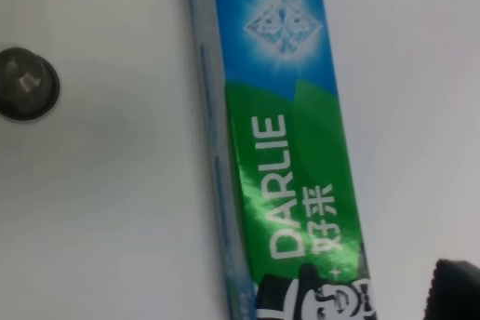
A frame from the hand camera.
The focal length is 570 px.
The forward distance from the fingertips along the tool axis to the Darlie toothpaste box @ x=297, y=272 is 10.9 centimeters.
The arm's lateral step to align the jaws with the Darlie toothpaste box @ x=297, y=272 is 5.0 centimeters to the right.
